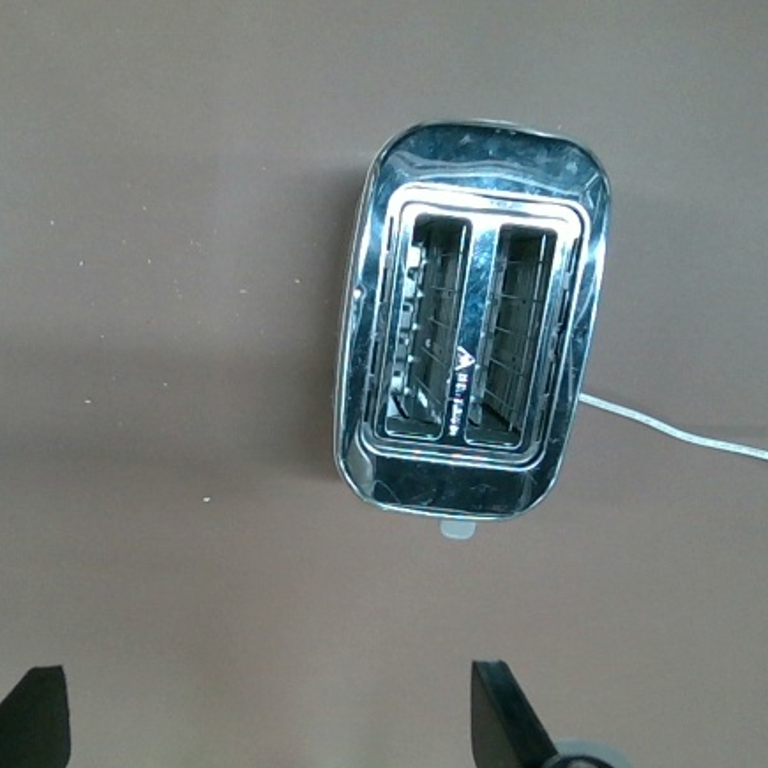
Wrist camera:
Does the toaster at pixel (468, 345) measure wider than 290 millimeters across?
No.

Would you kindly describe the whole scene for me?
A shiny metallic two-slot toaster is seen from above on a plain brownish-grey surface, with its cord running off to the right. A few small pale crumbs or specks are scattered to the left of it. Two dark gripper fingers are visible at the bottom edge of the photo.

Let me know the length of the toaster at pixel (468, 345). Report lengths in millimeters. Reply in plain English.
Maybe 246 millimeters.

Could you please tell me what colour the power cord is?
The power cord is white.

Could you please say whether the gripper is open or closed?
The gripper is open.

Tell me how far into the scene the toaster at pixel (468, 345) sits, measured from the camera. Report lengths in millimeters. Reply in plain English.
About 427 millimeters from the camera.

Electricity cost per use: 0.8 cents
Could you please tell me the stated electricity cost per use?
The stated electricity cost per use is 0.8 cents.

